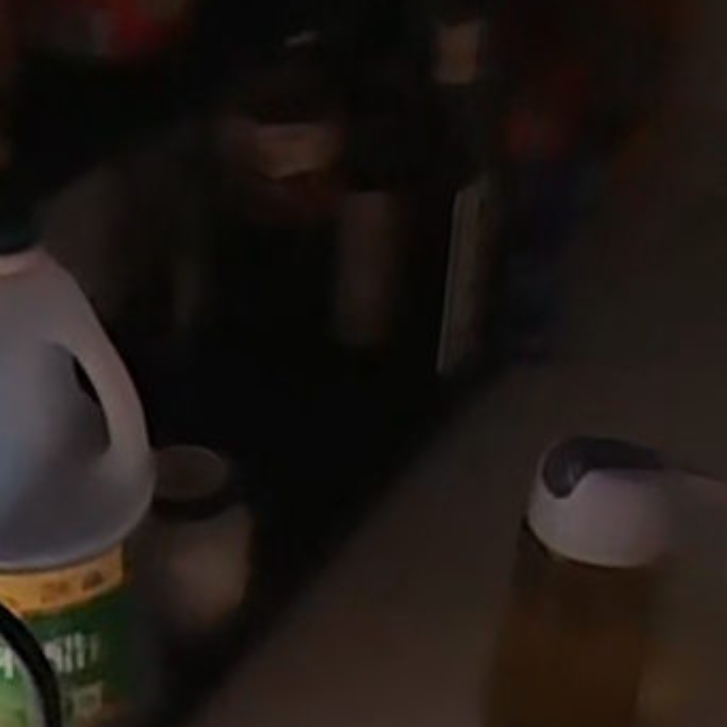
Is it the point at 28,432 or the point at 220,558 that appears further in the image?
the point at 220,558

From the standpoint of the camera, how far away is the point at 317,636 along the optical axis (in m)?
0.835

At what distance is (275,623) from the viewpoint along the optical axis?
2.721 ft

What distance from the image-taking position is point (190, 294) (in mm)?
1036

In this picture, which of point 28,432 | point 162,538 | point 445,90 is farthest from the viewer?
point 445,90

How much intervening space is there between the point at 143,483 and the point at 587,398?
1.885 ft

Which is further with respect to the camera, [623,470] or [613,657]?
[613,657]

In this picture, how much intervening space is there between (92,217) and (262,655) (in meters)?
0.330

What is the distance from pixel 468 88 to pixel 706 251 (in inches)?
13.39

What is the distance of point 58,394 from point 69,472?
4.2 cm

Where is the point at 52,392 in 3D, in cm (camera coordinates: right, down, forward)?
(-13.6, 1.3, 64.9)

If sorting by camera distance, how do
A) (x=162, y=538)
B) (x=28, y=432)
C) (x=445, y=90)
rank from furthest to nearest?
(x=445, y=90), (x=162, y=538), (x=28, y=432)

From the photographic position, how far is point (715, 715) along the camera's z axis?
2.716 ft

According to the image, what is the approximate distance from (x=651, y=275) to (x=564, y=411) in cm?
12.6

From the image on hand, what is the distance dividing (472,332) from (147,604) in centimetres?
39.7

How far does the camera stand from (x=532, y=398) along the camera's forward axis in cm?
114.0

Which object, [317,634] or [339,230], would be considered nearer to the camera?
[317,634]

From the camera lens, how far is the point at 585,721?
30.94 inches

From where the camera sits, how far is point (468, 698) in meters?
0.819

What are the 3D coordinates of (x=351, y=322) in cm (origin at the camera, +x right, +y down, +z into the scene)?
(-0.8, -2.9, 106.3)

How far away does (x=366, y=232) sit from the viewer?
101.8cm

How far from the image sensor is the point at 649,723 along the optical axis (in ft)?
2.664

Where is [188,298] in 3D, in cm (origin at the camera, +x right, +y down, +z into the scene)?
(-12.2, -4.4, 103.7)
